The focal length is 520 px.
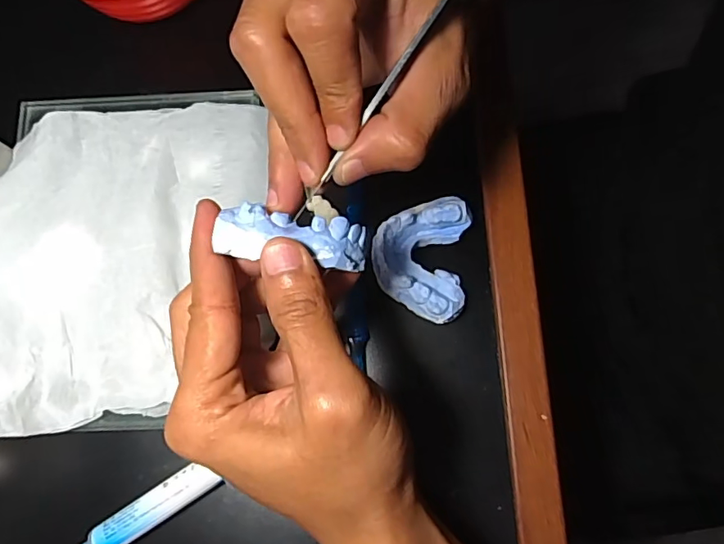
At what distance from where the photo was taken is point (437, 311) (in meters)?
0.272

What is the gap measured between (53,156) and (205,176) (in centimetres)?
8.5

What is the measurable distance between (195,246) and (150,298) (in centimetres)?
9.1

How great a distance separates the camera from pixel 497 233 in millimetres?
298

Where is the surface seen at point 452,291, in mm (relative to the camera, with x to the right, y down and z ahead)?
(49, 11, 282)

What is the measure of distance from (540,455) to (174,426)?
0.607ft

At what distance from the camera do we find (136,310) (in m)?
0.269

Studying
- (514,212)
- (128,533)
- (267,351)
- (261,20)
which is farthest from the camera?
(514,212)

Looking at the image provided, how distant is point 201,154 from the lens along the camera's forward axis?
30.6 centimetres

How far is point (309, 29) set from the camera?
15.9cm

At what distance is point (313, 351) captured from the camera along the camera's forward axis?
17.4 cm

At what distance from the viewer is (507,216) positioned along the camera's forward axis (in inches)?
11.78

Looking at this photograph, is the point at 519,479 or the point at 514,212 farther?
the point at 514,212

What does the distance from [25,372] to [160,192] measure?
0.117 m

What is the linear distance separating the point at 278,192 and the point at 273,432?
90mm

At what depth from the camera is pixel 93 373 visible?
275mm

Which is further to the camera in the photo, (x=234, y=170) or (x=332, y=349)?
(x=234, y=170)

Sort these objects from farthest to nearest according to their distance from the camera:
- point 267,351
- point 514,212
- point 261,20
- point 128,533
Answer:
point 514,212 → point 128,533 → point 267,351 → point 261,20

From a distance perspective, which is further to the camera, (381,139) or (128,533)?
(128,533)

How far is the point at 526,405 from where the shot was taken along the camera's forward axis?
27.6 centimetres

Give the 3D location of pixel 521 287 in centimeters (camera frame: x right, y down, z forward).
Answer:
(8.9, 0.8, 28.9)

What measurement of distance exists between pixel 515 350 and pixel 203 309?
6.73 inches

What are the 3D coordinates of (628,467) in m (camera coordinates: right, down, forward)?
(0.264, 0.193, 0.511)
